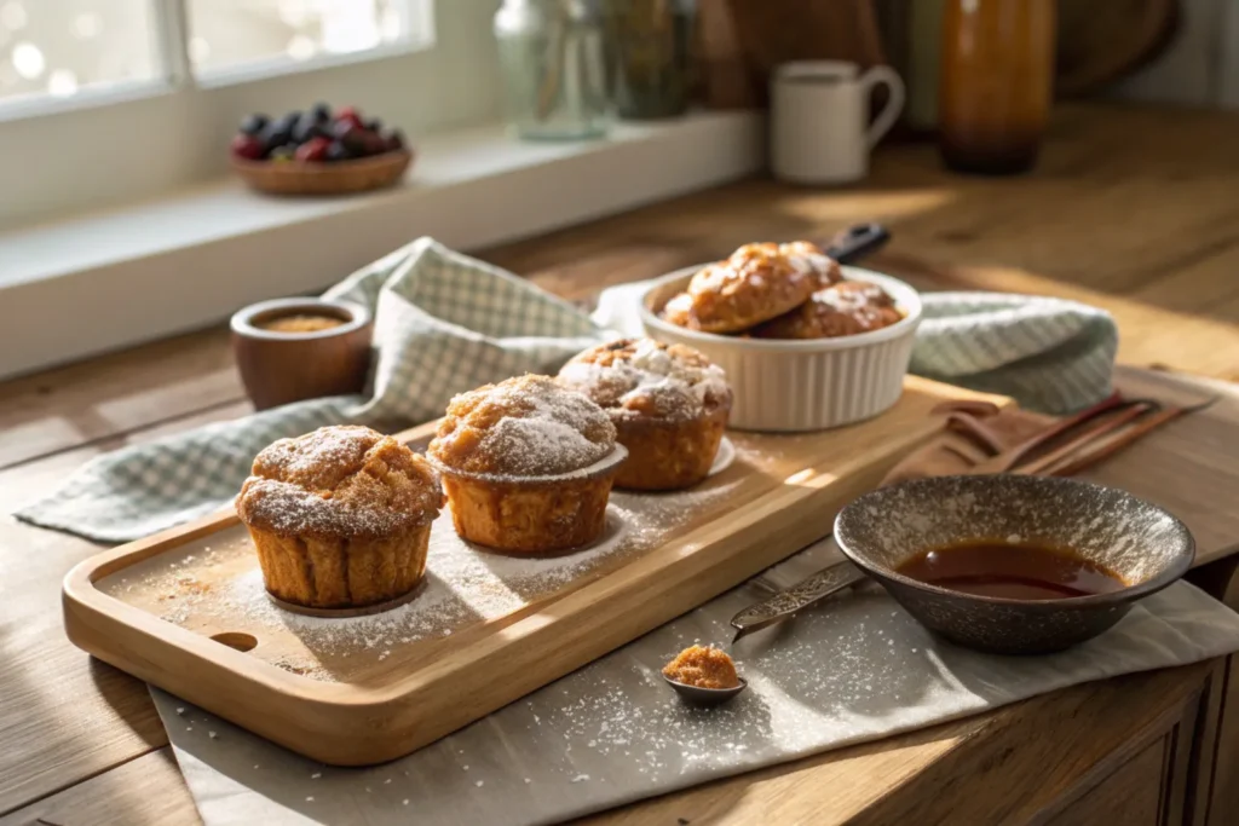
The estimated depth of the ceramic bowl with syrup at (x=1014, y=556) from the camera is 38.5 in.
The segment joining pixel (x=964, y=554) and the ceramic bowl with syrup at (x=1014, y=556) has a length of 0.8 in.
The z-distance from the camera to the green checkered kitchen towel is 49.3 in.
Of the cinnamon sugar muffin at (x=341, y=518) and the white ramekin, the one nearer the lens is the cinnamon sugar muffin.
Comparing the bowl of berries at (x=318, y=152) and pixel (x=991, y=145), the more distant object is pixel (x=991, y=145).
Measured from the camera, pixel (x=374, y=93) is 65.1 in away.
